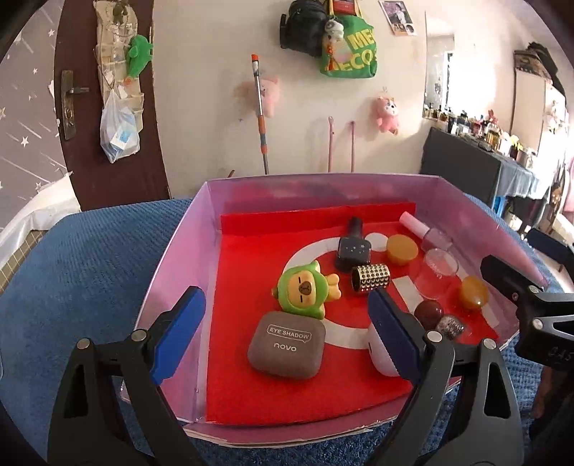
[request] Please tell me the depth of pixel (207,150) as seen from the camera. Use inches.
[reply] It's 49.1 in away.
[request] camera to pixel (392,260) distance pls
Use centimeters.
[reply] Around 20.8 cm.
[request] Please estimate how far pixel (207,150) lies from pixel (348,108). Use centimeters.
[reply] Looks like 89.7 cm.
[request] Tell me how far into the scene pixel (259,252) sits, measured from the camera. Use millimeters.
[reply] 232 mm or so.
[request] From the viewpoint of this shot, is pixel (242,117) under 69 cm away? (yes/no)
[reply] No.
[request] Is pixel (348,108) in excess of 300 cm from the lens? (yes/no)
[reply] No.
